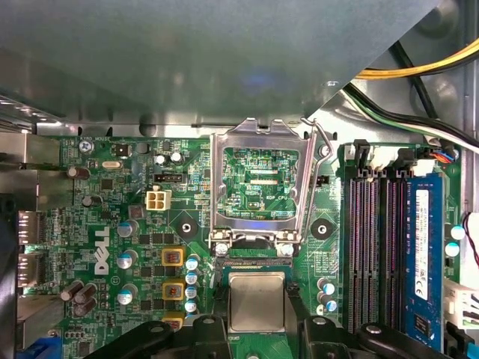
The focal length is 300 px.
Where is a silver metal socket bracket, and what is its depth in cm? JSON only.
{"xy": [228, 229], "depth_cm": 16.0}
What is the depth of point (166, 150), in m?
0.164
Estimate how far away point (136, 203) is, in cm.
16.3
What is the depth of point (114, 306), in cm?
16.3
